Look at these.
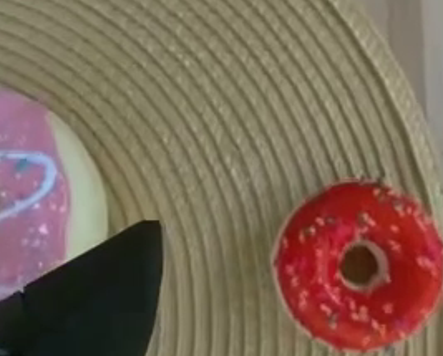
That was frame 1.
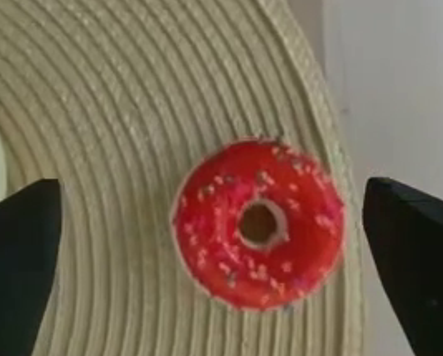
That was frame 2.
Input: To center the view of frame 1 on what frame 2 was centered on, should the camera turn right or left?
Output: Right
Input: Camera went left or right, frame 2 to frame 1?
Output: Left
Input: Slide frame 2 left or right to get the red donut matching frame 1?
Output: Right
